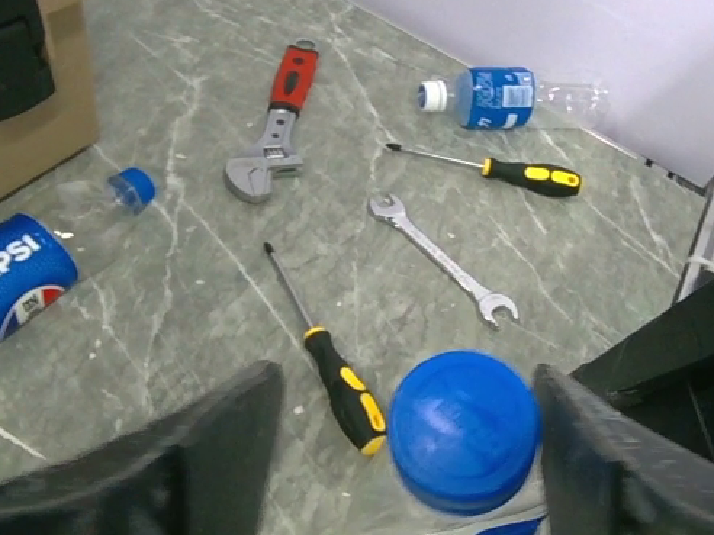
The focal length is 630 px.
estimated 3D distance, point (x=205, y=519) to point (x=67, y=18) (centimetres) ... 44.5
estimated 3D distance, the blue cap @ (x=463, y=428) to point (x=470, y=179) (centimetres) ... 53.6
estimated 3D distance, point (x=691, y=16) to point (x=9, y=244) (centimetres) ... 65.5
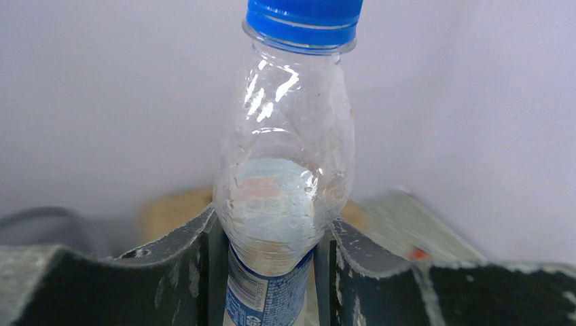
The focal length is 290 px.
estimated 3D distance, the bottle @ (x=285, y=184) to point (x=424, y=191) (centimetres) ... 104.8
estimated 3D distance, point (x=158, y=18) to point (x=399, y=130) (centimetres) ... 65.6
estimated 3D distance, point (x=423, y=58) to point (x=145, y=150) (centimetres) ... 68.4
